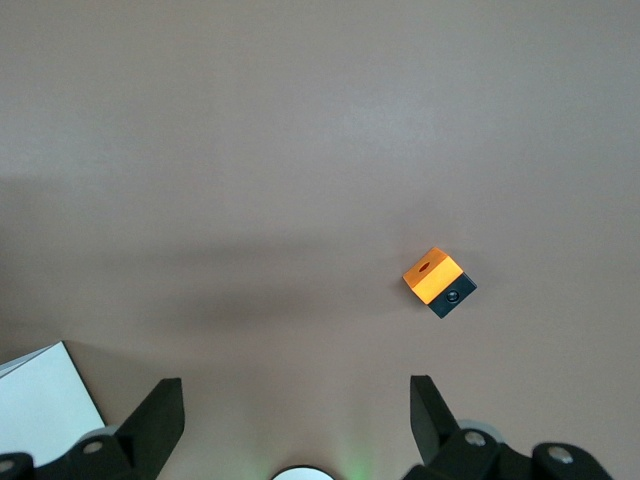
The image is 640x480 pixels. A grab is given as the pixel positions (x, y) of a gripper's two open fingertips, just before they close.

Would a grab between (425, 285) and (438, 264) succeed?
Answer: No

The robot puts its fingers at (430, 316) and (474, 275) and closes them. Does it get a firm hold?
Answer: Yes

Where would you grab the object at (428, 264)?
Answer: [[416, 302], [461, 261]]

